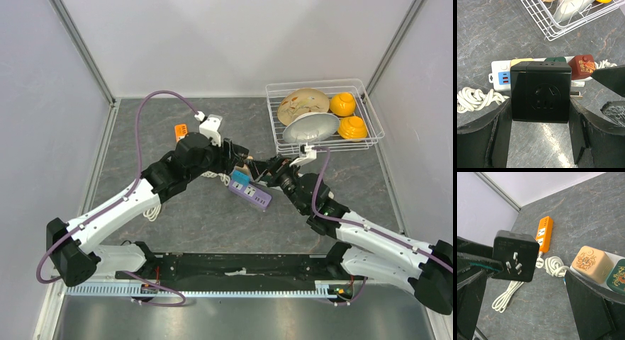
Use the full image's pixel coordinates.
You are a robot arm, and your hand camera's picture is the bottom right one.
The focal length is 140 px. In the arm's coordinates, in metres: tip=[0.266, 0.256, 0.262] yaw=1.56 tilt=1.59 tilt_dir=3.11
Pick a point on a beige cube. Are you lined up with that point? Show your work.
Beige cube: at (591, 263)
Spot straight below the gripper: (609, 323)
Gap right in the image ≈ 0.030 m, after correcting for the viewing angle (in raw pixels, the point is left of the landing spot)
Gap up in the image ≈ 0.087 m
Image right, in the arm's axes = (cos(yaw), sin(yaw)) = (cos(1.56), sin(1.56)) = (0.011, 1.000)
Image up, in the arm's axes = (-sin(yaw), cos(yaw)) = (-1.000, 0.011)
Move = gap right × image right + gap up × image up = 0.030 × (0.011, 1.000) + 0.087 × (-1.000, 0.011) = (-0.087, 0.031) m
Goal = tip + move = (0.266, 0.256) + (-0.087, 0.031) = (0.179, 0.287) m
Distance to move = √((-0.087)² + 0.031²) = 0.092 m
Lined up (within 0.02 m)? 0.092 ≥ 0.02, so no
